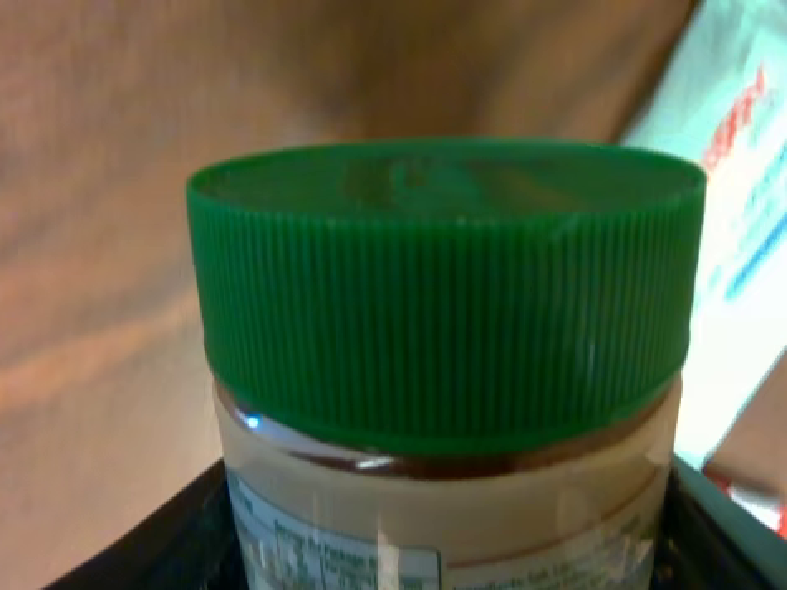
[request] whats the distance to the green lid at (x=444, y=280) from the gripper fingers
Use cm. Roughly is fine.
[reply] Something like 6 centimeters.
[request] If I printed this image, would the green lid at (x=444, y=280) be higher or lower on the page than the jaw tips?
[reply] In the image, the green lid at (x=444, y=280) appears higher than the jaw tips.
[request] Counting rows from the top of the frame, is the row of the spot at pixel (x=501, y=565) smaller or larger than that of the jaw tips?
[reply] The row number is larger for the spot at pixel (x=501, y=565).
